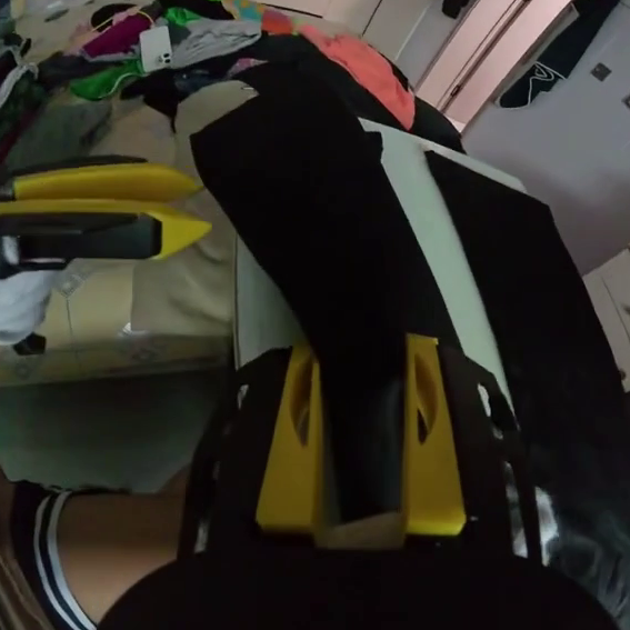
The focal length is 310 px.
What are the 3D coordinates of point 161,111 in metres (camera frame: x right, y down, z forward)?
(-0.366, -0.464, 0.603)

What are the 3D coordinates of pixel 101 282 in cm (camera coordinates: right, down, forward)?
(-31.5, -5.1, 41.0)

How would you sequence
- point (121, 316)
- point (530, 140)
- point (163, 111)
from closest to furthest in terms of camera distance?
1. point (121, 316)
2. point (163, 111)
3. point (530, 140)

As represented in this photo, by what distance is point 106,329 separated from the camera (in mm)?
405

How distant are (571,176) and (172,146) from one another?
191.3 cm

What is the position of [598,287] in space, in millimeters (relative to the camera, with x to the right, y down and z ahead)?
(982, -121, 804)

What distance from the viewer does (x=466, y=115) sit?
7.894ft

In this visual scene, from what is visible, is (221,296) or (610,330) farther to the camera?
(610,330)

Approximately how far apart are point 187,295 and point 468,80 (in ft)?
10.689

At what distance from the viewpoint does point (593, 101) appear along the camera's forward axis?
3.457 ft

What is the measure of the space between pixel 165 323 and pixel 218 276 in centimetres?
10.3

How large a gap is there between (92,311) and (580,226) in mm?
2020

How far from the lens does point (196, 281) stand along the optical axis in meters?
0.445

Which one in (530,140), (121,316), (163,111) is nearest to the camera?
(121,316)

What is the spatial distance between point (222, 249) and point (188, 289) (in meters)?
0.076

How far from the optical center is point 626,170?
0.973 meters

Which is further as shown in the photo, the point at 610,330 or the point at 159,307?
the point at 610,330

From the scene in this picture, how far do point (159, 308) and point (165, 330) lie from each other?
3.3 cm

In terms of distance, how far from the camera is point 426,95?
2.520 m

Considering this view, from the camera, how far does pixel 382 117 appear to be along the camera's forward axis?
2.202 feet

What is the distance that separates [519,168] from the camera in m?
1.631

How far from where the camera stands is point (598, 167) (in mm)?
1122

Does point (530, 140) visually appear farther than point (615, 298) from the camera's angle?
Yes
